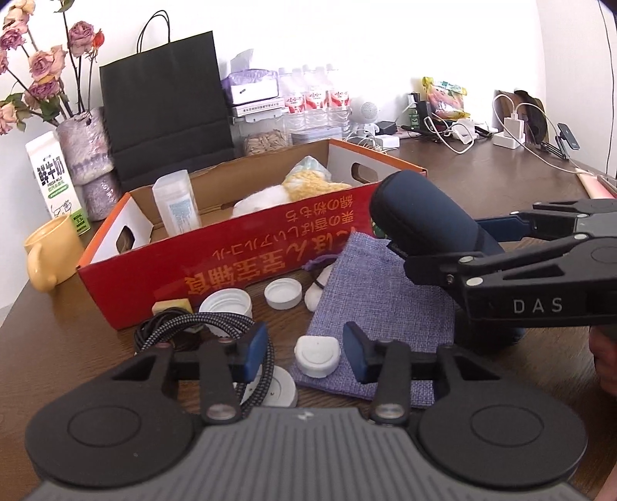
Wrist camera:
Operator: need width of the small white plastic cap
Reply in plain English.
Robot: My estimate is 0.027 m.
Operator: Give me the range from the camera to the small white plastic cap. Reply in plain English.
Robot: Estimated at 0.166 m.
